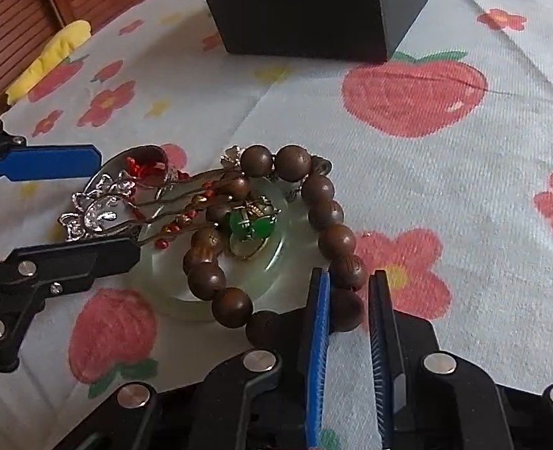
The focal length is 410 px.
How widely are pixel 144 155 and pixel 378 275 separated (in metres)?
0.150

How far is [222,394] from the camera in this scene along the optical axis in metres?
0.075

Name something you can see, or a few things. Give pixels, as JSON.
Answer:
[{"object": "brown wooden bead bracelet", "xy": [332, 230]}, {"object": "silver filigree necklace", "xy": [100, 207]}, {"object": "pale green jade bangle", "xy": [180, 286]}]

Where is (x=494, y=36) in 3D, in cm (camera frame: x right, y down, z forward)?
(13.5, -11.9, 21.1)

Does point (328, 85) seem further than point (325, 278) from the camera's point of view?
Yes

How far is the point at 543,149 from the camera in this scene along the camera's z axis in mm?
150

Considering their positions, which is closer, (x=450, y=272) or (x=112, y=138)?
(x=450, y=272)

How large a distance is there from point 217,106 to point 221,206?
100 millimetres

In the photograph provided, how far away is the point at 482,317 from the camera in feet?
0.396

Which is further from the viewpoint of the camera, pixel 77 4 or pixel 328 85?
pixel 77 4

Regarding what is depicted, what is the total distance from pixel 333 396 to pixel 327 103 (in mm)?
151

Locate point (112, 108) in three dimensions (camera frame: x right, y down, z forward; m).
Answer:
(-0.129, -0.085, 0.287)

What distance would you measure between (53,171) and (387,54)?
7.87 inches

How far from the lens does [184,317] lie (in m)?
0.157

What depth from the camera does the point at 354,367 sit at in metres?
0.126

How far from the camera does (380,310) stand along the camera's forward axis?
3.89 inches

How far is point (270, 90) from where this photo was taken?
0.770ft

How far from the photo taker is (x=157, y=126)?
0.814ft
